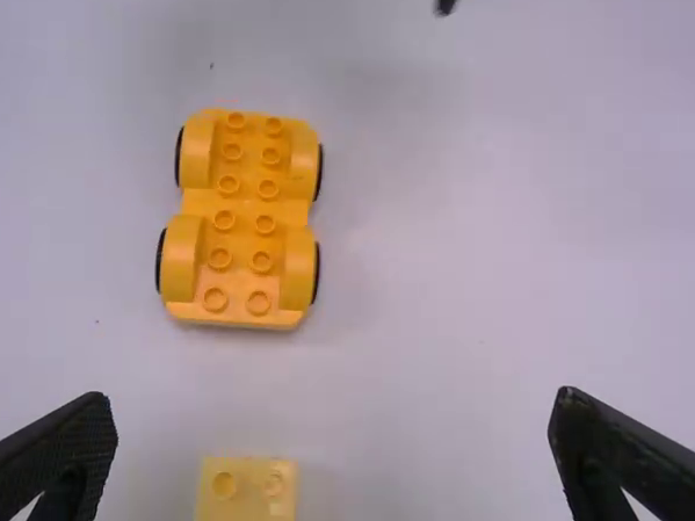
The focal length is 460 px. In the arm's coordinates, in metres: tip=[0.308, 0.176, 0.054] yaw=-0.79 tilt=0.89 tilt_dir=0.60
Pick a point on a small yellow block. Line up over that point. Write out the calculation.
Small yellow block: at (247, 491)
Going straight down, the gripper lands at: (283, 433)
Gap right in the image ~ -0.014 m
Gap up in the image ~ -0.018 m
Image right, in the arm's axes = (cos(yaw), sin(yaw)) = (cos(-0.79), sin(-0.79)) = (0.704, -0.710)
Image up, in the arm's axes = (-sin(yaw), cos(yaw)) = (0.710, 0.704)
Move = gap right * image right + gap up * image up = -0.014 * (0.704, -0.710) + (-0.018) * (0.710, 0.704) = (-0.023, -0.003) m
Target = tip + move = (0.308, 0.176) + (-0.023, -0.003) = (0.285, 0.173) m
Length of the move = sqrt((-0.023)**2 + (-0.003)**2) = 0.023 m
Lined up to begin with (within 0.02 m)? 0.023 >= 0.02, so no
